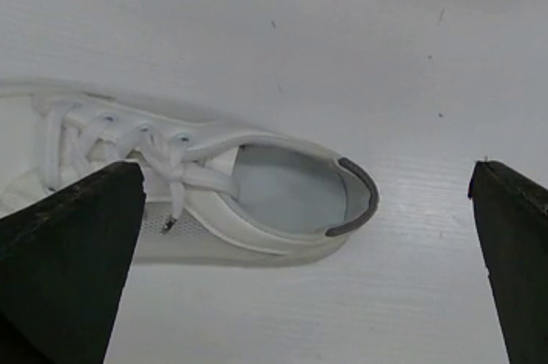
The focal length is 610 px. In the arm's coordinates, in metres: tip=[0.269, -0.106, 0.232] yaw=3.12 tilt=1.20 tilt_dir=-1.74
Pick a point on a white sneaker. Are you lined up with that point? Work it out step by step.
White sneaker: at (230, 218)
Spot straight below the gripper: (209, 227)
Error right in the picture ≈ 0.009 m
Error up in the picture ≈ 0.004 m
Picture right, in the arm's axes = (cos(yaw), sin(yaw)) = (cos(3.12), sin(3.12)) = (-1.000, 0.022)
Picture up, in the arm's axes = (-sin(yaw), cos(yaw)) = (-0.022, -1.000)
Move = error right × picture right + error up × picture up = 0.009 × (-1.000, 0.022) + 0.004 × (-0.022, -1.000) = (-0.009, -0.004) m
New position = tip + move = (0.269, -0.106) + (-0.009, -0.004) = (0.260, -0.110) m
Length of the move = √((-0.009)² + (-0.004)²) = 0.010 m
Lined up (within 0.02 m)? 0.010 < 0.02, so yes
